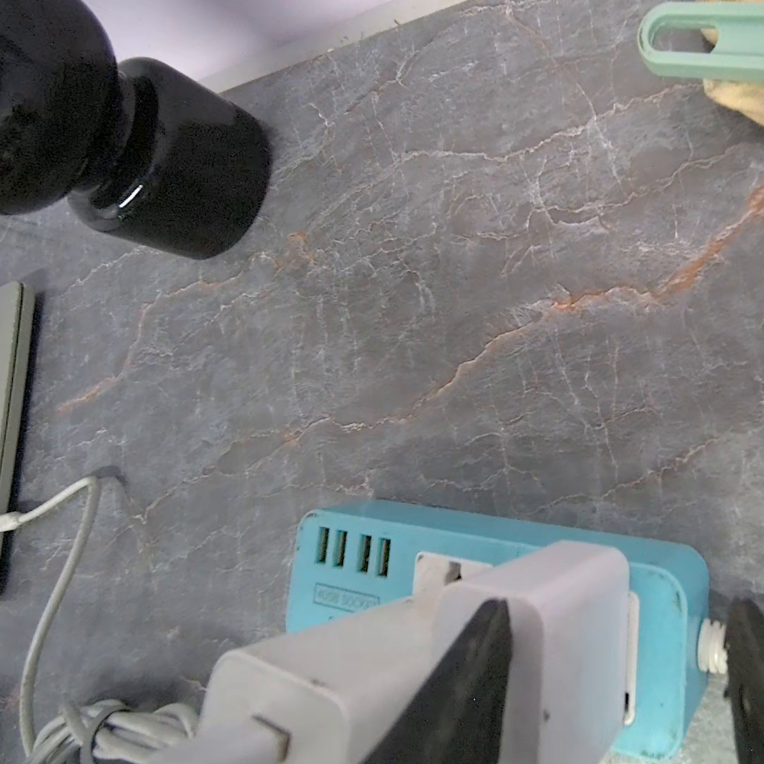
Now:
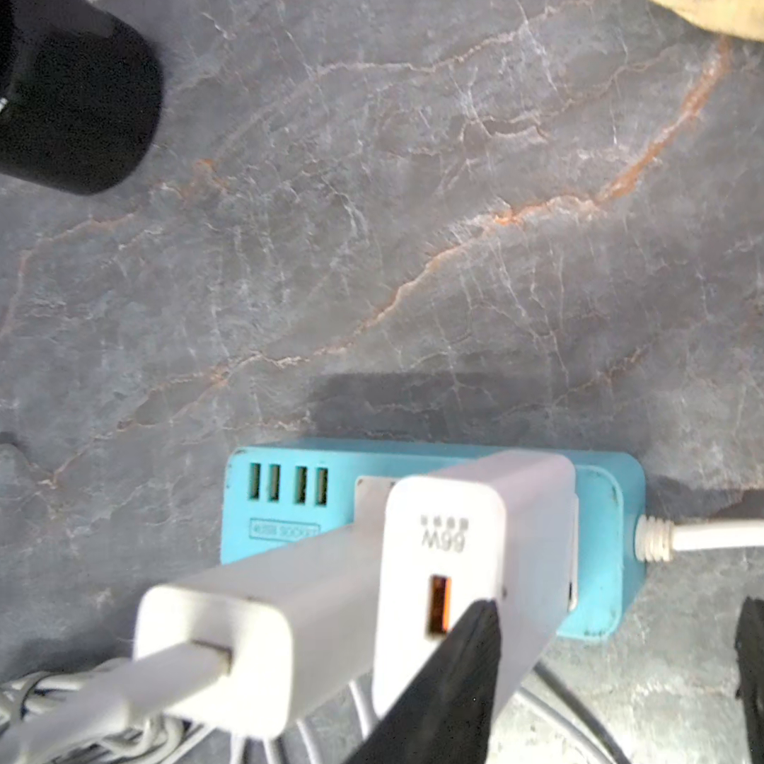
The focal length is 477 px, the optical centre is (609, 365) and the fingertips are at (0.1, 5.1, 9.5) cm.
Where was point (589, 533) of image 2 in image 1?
[649, 640]
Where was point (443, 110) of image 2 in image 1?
[511, 197]
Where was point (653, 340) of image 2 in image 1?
[707, 442]
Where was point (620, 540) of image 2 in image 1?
[682, 651]
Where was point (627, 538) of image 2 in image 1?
[689, 649]
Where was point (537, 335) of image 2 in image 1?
[588, 425]
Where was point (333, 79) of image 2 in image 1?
[415, 165]
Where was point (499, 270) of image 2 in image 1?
[555, 356]
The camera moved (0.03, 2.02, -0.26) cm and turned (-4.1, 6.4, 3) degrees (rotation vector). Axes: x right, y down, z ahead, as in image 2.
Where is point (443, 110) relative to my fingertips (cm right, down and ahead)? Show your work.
Same point in image 1: (511, 197)
Lens distortion: small, but non-square pixels can throw off triangulation
Depth by eye ≈ 20.3 cm
Right of the camera ≈ -7.1 cm
Down from the camera ≈ -10.1 cm
From the fingertips = (right, down, depth) − fingertips = (-7.1, -10.1, 20.3) − (0.1, 5.1, 9.5) = (-7.2, -15.2, 10.8) cm
Between the fingers? no
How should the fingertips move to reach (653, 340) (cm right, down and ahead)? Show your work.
Same point in image 1: (707, 442)
Lens distortion: small, but non-square pixels can throw off triangulation
Depth by eye ≈ 17.3 cm
Right of the camera = (x − centre x) × depth / focal length = (653 − 609) × 17.3 / 477 = 1.6 cm
Down from the camera = (y − centre y) × depth / focal length = (340 − 365) × 17.3 / 477 = -0.9 cm
From the fingertips = (right, down, depth) − fingertips = (1.6, -0.9, 17.3) − (0.1, 5.1, 9.5) = (1.5, -6.0, 7.8) cm
Between the fingers? no
